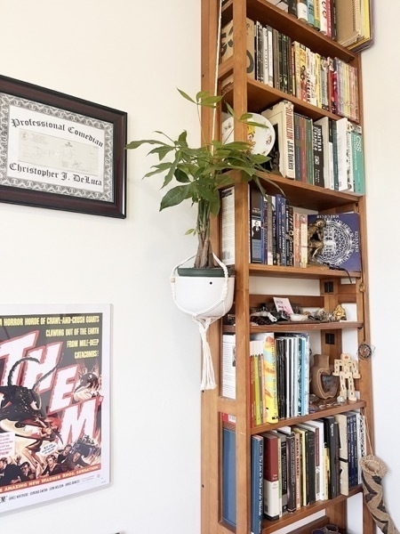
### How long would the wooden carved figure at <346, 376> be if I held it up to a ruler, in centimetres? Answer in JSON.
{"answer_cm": 15}

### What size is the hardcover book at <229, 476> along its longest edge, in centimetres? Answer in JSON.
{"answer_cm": 27}

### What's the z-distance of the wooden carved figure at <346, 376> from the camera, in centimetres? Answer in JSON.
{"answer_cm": 170}

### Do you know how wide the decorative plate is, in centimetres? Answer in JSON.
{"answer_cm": 16}

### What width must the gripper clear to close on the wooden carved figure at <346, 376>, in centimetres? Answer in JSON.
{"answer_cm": 8}

